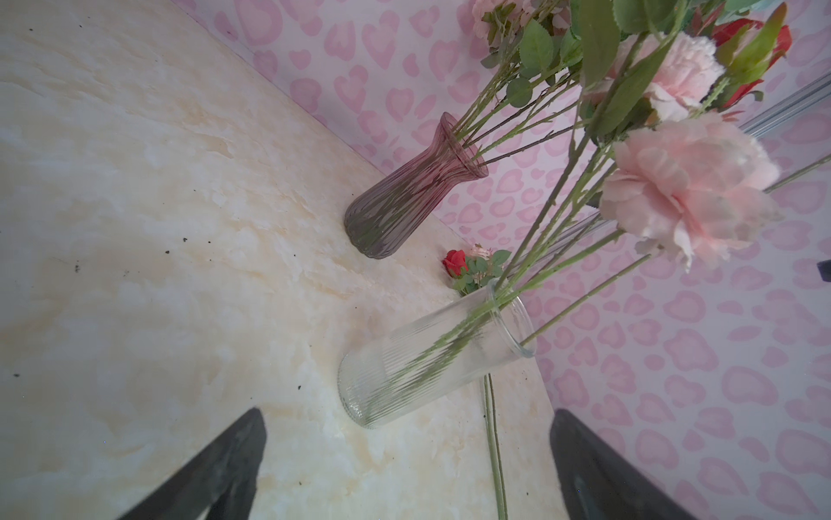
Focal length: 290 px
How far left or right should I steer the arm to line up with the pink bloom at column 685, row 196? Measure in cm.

13.8 cm right.

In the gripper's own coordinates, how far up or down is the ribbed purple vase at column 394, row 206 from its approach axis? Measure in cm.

3.7 cm down.

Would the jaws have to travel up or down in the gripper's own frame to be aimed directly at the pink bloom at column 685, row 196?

Up.

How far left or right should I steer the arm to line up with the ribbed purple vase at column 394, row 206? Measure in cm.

1.0 cm left.

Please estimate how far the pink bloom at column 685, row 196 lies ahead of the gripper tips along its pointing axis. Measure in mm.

75 mm.

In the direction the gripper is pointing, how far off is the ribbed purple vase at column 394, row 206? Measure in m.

0.347 m.

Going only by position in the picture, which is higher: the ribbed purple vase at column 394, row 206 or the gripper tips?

The ribbed purple vase at column 394, row 206.

